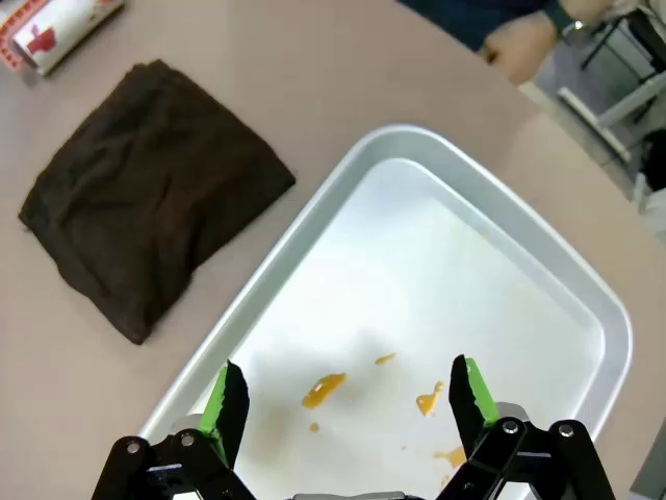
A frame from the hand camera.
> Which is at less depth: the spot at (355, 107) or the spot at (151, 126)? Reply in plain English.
The spot at (151, 126) is nearer.
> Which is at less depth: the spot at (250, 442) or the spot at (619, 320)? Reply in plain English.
The spot at (250, 442) is nearer.
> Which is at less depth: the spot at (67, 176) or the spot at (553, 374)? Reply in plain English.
The spot at (67, 176) is nearer.
